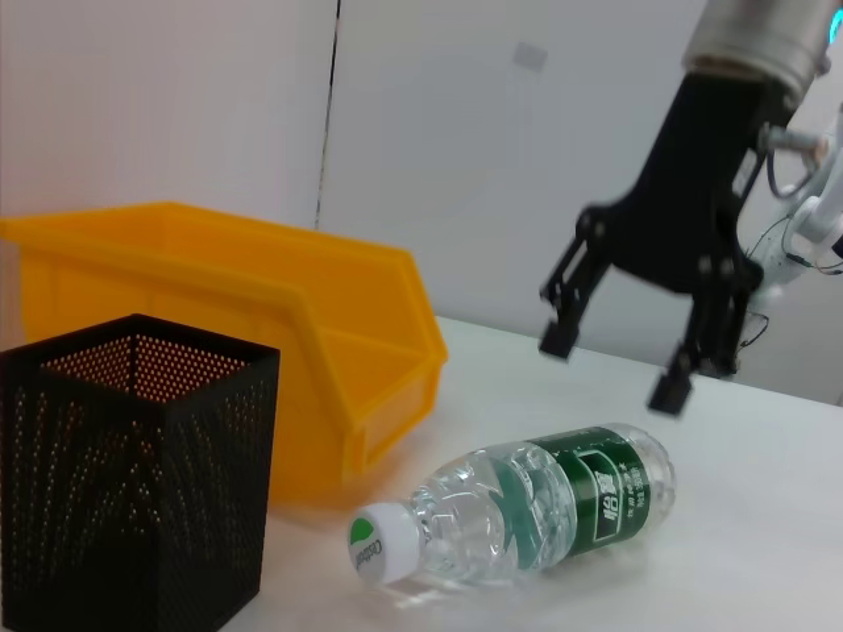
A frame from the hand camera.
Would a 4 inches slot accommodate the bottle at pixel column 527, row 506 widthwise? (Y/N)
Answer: Y
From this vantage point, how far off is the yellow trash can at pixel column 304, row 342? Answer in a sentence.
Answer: That's 14.7 inches.
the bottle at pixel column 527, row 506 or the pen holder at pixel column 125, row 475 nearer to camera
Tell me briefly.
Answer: Looks like the pen holder.
